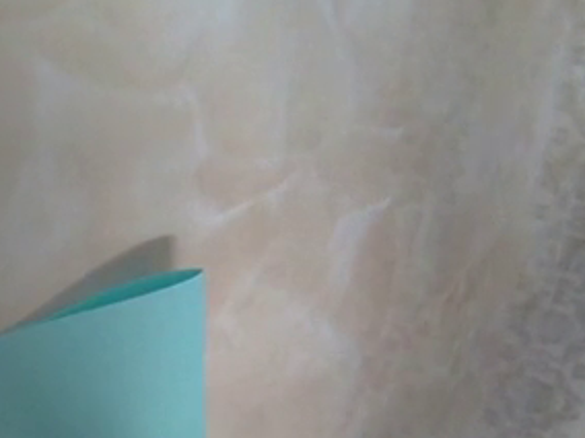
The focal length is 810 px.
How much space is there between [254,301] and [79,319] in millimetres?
38

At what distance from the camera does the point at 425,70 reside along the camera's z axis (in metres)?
0.154

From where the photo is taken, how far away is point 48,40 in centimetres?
7.4

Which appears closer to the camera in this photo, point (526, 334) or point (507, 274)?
point (507, 274)

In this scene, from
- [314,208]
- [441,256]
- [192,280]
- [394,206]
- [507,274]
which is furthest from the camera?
[507,274]

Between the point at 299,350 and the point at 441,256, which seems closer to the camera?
the point at 299,350

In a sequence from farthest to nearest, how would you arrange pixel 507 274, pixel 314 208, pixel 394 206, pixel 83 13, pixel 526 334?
pixel 526 334
pixel 507 274
pixel 394 206
pixel 314 208
pixel 83 13

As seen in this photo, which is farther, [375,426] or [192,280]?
[375,426]

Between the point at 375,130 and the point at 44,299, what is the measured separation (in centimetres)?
7.5

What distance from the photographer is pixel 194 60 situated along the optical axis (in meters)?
0.094

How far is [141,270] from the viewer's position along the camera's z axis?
0.092 meters

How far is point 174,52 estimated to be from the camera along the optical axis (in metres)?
0.091

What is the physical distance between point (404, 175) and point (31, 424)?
0.310ft

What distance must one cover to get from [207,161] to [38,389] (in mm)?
36

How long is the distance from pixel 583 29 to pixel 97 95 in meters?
0.196

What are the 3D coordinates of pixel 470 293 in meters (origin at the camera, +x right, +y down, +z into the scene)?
(0.043, 0.019, 0.210)

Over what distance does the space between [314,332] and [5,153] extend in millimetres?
75

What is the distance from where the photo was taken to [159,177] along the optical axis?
3.63 inches

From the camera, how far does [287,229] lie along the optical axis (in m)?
0.121

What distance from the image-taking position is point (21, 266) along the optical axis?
2.97 inches

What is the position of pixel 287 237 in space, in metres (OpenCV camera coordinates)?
(-0.001, 0.003, 0.122)

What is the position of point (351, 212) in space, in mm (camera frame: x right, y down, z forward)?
(9, -1, 139)

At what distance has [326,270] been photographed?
13.5 centimetres
